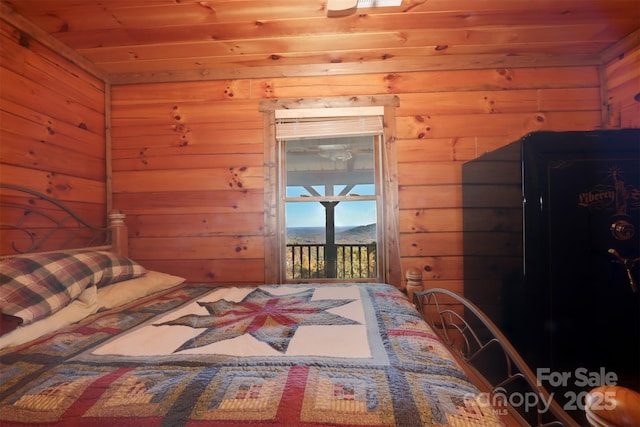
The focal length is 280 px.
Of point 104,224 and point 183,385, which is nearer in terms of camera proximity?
point 183,385

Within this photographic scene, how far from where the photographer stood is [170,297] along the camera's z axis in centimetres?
156

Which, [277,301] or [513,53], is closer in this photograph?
[277,301]

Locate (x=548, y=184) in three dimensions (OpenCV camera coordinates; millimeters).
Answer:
(1046, -133, 1290)

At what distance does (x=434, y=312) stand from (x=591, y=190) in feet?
4.43

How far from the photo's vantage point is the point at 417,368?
0.77 m

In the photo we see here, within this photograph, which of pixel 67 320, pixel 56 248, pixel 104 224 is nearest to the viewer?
pixel 67 320

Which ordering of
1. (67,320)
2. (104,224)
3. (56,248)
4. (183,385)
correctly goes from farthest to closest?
(104,224)
(56,248)
(67,320)
(183,385)

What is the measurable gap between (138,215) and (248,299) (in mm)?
1480

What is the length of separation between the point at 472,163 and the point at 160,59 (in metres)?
2.48

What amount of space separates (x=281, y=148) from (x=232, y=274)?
3.69 ft

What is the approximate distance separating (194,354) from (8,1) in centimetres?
227

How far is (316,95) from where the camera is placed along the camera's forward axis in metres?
2.30

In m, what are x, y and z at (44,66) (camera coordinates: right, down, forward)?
(-1.80, -0.96, 1.84)

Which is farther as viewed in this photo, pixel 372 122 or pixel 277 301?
pixel 372 122

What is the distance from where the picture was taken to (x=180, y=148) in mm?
2354

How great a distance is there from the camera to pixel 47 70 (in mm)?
1864

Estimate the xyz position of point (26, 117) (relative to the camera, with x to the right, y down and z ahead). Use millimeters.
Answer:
(-1794, -587, 1723)

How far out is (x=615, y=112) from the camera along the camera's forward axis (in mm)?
2084

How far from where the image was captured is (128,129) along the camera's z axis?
237cm

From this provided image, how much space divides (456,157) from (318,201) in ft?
3.78

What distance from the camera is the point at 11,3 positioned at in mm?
1618

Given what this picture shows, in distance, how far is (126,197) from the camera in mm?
2361
